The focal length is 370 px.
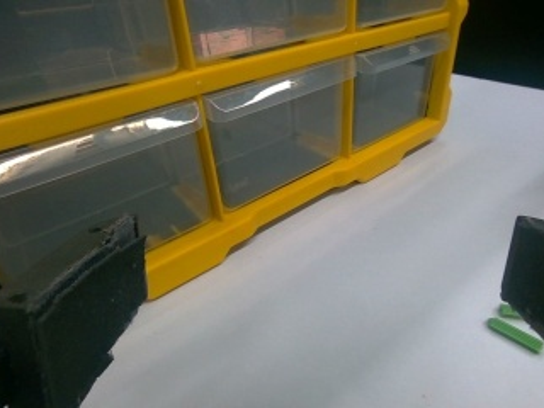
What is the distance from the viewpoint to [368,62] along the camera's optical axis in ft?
0.848

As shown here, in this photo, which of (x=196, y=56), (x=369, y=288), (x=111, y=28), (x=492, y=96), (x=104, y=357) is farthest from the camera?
(x=492, y=96)

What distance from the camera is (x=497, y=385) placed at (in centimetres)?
16.5

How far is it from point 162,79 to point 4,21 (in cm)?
6.2

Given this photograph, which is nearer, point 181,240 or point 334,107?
point 181,240

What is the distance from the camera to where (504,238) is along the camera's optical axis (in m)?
0.245

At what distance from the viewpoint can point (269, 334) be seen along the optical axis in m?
0.200

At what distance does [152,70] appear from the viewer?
183 mm

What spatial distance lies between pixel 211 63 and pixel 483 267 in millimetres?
203

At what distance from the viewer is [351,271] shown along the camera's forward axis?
233 mm

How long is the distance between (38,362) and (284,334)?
0.157 meters

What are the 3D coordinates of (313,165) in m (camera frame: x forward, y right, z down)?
(0.286, 0.033, -0.030)

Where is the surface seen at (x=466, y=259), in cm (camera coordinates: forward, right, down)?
(23.2, 12.6, 3.6)

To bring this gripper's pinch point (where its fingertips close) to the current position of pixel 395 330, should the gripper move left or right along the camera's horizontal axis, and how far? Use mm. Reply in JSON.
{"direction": "right", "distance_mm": 51}

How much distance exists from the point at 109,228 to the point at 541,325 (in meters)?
0.095

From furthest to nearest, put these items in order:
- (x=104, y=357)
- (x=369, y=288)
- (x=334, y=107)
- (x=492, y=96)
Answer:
(x=492, y=96), (x=334, y=107), (x=369, y=288), (x=104, y=357)

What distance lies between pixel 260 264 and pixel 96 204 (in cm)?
10.5

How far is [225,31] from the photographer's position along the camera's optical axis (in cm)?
19.8

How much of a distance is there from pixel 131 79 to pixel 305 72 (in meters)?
0.104

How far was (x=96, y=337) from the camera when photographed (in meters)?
0.068

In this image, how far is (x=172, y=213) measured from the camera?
22.6 centimetres

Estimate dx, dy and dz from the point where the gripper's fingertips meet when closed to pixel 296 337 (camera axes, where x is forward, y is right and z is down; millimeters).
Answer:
(84, -2, 64)

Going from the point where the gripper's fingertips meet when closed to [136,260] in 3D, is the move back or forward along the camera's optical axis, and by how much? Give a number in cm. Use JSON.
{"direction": "back", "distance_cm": 3.1}

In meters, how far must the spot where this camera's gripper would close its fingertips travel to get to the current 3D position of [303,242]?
0.148

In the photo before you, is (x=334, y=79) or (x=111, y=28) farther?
(x=334, y=79)

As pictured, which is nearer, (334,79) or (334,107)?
(334,79)

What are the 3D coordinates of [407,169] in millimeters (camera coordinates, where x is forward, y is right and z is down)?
(330, 123, -32)
